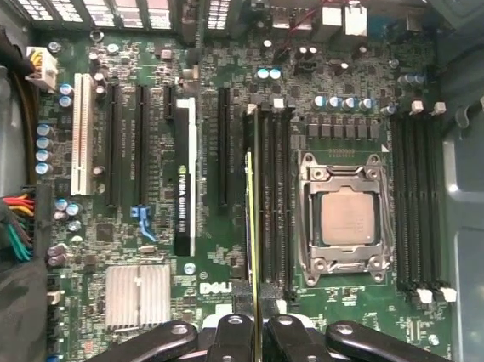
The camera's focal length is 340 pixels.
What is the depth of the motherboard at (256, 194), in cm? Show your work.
Real span ≈ 29.3 cm
Opposite edges: (56, 199), (434, 190)
Span in pixels = √((434 - 56)² + (199 - 190)²) = 378 px
Depth = focal length × real span / span in pixels = 340 × 29.3 / 378 = 26.4 cm
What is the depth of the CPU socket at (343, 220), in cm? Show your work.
Real span ≈ 8.3 cm
Opposite edges: (340, 166), (347, 271)
Span in pixels = √((347 - 340)² + (271 - 166)²) = 105 px
Depth = focal length × real span / span in pixels = 340 × 8.3 / 105 = 26.9 cm
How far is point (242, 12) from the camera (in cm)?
25.6
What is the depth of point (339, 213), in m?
0.261
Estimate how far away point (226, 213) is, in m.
0.257
